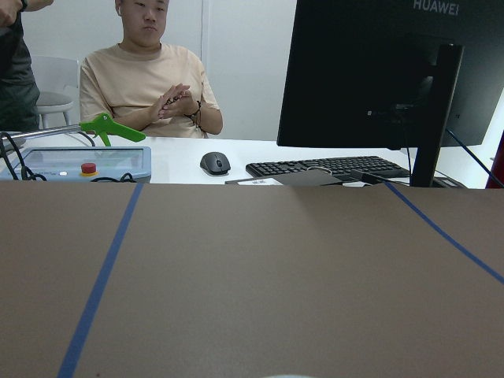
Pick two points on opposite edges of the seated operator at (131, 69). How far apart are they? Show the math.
True span: about 46.3 cm
Opposite edges: (80, 69), (204, 69)
Span in pixels = 204 - 80 = 124 px
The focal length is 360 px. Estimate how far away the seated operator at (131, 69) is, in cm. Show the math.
Distance from the camera = focal length * true span / span in pixels = 360 * 46.3 / 124 = 134.4 cm
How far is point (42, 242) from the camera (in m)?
0.386
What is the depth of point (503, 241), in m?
0.476
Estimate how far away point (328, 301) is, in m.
0.334
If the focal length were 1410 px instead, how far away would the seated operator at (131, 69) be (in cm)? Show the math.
Distance from the camera = focal length * true span / span in pixels = 1410 * 46.3 / 124 = 526.5 cm
